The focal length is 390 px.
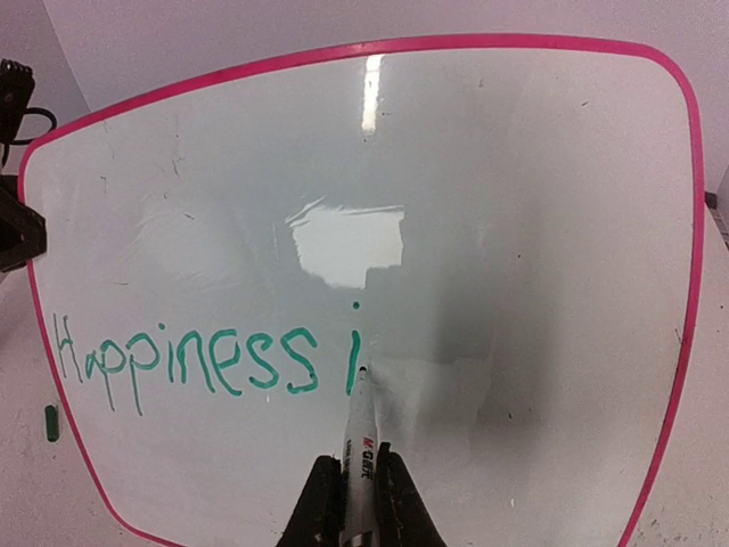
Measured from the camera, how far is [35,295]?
0.625ft

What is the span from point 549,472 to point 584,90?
0.165 meters

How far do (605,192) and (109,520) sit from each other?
410mm

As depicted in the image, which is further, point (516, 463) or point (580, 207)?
point (516, 463)

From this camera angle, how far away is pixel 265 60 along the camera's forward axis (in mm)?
139

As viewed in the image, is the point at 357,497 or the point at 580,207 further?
the point at 580,207

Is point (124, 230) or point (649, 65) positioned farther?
point (124, 230)

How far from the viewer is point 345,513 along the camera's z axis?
0.075 metres

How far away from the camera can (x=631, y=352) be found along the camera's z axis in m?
0.136

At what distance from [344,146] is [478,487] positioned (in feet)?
0.528

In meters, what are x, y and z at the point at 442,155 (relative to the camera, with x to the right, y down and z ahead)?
(0.032, -0.043, 0.136)

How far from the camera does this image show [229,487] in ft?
0.616

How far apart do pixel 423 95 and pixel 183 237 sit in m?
0.116

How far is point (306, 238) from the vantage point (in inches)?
5.98

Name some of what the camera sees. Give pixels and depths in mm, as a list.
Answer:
- marker (360, 439): 99 mm
- whiteboard (513, 228): 137 mm

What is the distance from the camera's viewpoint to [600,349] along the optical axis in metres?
0.138

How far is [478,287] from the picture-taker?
14.3 centimetres

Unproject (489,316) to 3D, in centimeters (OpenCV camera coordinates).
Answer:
(5.1, 1.6, 14.5)
